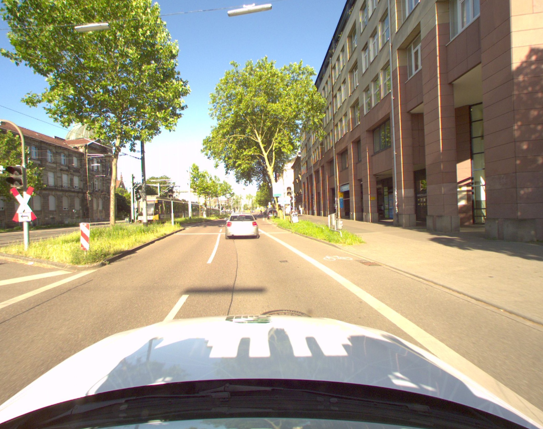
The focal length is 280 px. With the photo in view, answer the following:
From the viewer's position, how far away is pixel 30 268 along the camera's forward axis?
712 cm

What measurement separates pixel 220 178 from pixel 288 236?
1799 inches

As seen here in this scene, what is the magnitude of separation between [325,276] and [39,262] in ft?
27.1

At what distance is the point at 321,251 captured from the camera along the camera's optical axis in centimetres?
1032

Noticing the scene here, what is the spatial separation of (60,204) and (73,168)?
29.1 ft

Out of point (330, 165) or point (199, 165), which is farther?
point (199, 165)

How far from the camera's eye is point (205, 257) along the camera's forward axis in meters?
8.95

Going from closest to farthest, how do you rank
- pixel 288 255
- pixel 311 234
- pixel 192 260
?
pixel 192 260, pixel 288 255, pixel 311 234

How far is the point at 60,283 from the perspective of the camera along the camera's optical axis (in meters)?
5.72

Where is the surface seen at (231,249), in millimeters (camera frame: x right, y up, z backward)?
(-1595, -1369, -10909)

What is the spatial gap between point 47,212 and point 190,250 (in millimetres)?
53180

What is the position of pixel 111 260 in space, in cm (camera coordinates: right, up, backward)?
(-489, -141, -809)

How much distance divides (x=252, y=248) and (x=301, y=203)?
56310 millimetres

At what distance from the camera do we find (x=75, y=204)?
183 ft

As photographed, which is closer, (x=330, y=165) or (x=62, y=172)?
(x=330, y=165)

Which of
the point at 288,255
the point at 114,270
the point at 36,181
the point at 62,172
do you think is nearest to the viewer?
the point at 114,270

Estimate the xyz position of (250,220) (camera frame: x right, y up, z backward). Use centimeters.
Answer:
(-109, -28, -1404)

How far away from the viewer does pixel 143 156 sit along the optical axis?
64.8 ft

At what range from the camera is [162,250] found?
10600 millimetres

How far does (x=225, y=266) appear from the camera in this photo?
24.8ft

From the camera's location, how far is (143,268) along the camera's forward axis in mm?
7245

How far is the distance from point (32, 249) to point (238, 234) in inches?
324

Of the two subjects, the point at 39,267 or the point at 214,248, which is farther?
the point at 214,248
